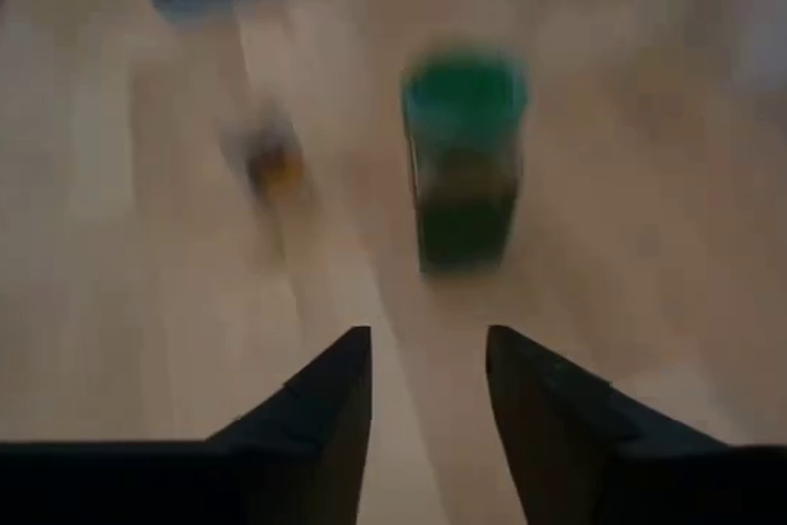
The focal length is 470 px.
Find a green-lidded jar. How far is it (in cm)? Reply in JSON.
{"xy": [465, 82], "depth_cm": 18.0}
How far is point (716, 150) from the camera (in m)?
0.271
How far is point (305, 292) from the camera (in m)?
0.253
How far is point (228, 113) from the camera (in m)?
0.325
